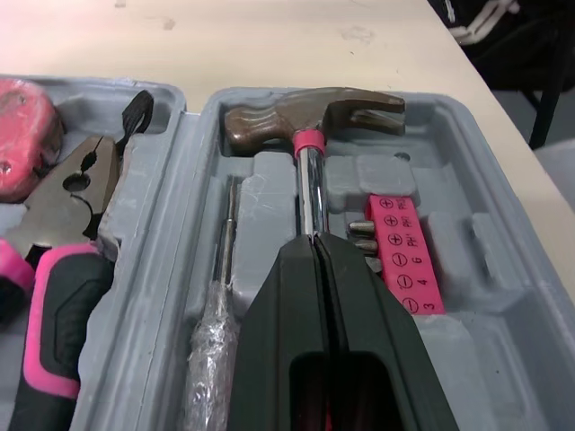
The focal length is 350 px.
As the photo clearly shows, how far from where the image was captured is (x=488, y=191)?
0.126 meters

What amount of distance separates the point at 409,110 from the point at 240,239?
96 mm

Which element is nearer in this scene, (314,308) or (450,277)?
(314,308)

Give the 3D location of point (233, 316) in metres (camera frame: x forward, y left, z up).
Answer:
(0.094, 0.015, -0.027)

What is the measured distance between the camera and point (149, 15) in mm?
240

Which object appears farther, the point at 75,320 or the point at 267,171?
the point at 267,171

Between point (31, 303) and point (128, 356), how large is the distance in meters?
0.035

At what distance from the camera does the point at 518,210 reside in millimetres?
120

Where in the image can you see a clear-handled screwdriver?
(212,351)

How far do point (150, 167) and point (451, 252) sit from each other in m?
0.106

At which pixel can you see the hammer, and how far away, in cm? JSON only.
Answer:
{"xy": [309, 116], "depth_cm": 14.1}

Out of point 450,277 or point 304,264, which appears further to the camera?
point 450,277

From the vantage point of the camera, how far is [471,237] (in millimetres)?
114

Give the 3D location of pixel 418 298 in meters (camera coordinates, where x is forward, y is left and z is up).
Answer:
(0.099, -0.037, -0.023)

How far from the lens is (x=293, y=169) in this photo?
5.19 inches

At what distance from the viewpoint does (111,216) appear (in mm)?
114

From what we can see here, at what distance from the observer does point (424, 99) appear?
0.152 meters

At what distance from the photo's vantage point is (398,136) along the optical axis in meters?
0.154

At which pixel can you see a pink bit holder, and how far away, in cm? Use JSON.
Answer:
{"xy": [399, 246], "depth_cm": 10.9}

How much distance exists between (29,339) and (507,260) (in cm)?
13.7
